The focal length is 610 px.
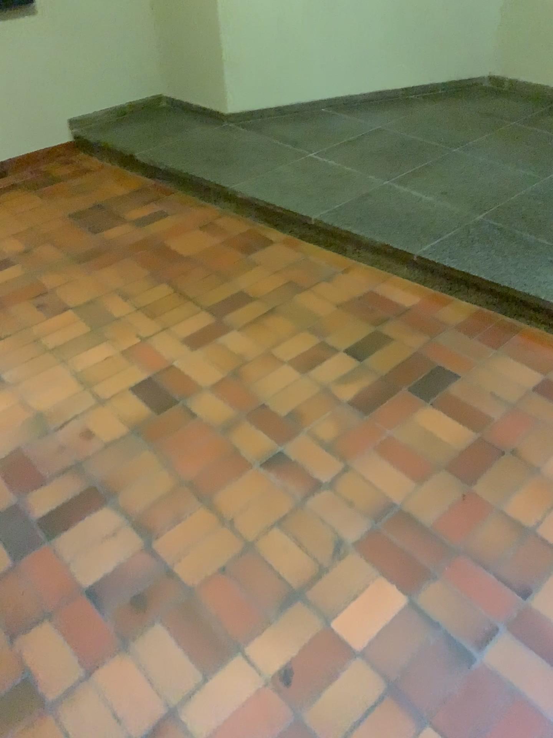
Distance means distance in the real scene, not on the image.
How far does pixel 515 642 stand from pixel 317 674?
490 mm

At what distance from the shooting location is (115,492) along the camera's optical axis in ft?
6.15

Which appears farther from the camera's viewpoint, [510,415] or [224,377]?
[224,377]

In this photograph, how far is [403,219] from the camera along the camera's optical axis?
9.31ft

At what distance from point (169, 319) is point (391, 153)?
173 centimetres

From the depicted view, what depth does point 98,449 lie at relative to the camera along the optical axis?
2016 mm

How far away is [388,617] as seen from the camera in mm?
1549

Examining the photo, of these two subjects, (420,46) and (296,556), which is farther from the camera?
(420,46)

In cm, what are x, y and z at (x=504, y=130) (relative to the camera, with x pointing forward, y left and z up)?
(366, -136, 138)

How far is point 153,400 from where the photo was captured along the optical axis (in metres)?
2.19

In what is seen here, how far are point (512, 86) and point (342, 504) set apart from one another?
3564 mm

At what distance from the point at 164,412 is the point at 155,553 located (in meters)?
0.57

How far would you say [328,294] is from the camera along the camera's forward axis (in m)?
2.66

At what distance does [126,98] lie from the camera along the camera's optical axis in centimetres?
403

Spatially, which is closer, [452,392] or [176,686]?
[176,686]

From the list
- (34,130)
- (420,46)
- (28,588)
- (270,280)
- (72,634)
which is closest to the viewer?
(72,634)

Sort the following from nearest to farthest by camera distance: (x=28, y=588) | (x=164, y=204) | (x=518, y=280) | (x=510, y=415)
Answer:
1. (x=28, y=588)
2. (x=510, y=415)
3. (x=518, y=280)
4. (x=164, y=204)

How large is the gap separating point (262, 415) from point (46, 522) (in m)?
0.76

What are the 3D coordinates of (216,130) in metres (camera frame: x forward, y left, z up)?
(3.83, 0.37, 1.44)

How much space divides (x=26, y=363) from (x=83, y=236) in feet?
3.34

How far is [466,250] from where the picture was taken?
2609mm

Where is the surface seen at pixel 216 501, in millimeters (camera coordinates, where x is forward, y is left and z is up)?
(1838, 177, -420)

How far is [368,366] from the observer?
2289mm
